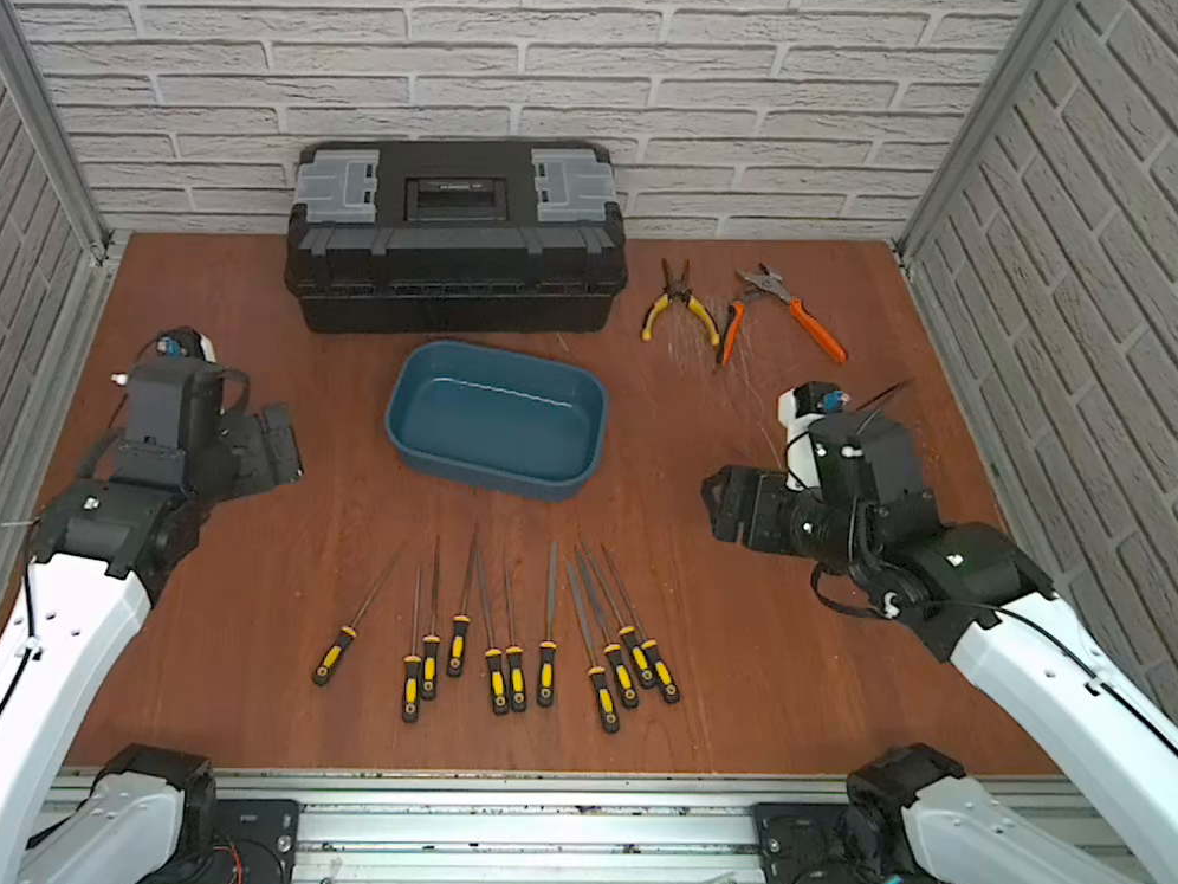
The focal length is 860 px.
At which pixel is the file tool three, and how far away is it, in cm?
(431, 643), 86.9 cm
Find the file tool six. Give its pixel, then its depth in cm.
(515, 699), 82.3 cm
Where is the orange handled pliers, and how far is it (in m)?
(762, 281), 1.180 m
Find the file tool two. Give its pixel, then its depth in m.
(413, 664), 0.850 m
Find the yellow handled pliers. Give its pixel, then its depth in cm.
(670, 294), 116.1 cm
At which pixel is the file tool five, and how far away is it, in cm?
(498, 675), 84.2 cm
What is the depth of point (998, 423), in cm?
108.5
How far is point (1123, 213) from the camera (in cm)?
87.4
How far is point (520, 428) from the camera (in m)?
1.024
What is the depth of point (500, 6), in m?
0.995
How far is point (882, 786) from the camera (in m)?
0.662
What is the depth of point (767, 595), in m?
0.907
